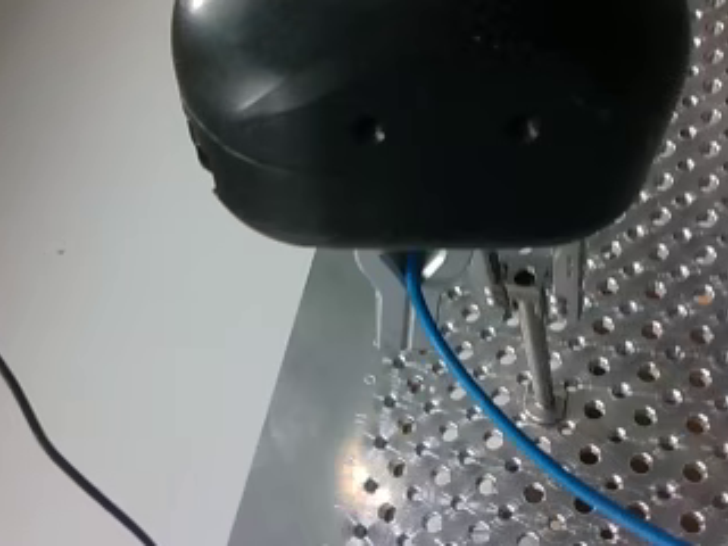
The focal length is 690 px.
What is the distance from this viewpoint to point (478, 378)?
12.63 inches

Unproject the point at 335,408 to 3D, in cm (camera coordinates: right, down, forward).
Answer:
(-1.4, 6.6, 33.3)

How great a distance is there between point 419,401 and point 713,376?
4.91 inches

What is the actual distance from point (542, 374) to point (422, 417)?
0.07 metres

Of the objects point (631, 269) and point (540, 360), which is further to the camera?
point (631, 269)

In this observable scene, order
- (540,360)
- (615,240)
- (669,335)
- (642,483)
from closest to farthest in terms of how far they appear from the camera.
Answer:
1. (540,360)
2. (642,483)
3. (669,335)
4. (615,240)

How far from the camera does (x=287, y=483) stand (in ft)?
1.05

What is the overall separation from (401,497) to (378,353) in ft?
0.23

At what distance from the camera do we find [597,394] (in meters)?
0.30

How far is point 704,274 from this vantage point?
0.31 metres

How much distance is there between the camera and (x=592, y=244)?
335mm

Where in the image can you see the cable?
[476, 394]

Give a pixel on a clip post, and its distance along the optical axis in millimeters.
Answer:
[538,351], 244 millimeters

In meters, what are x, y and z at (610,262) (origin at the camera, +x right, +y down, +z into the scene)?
(0.116, -0.005, 0.328)

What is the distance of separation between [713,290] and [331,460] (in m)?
0.19

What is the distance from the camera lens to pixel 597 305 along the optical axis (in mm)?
319

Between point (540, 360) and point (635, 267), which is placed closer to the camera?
point (540, 360)

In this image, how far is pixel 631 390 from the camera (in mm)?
298

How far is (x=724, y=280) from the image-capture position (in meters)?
0.31
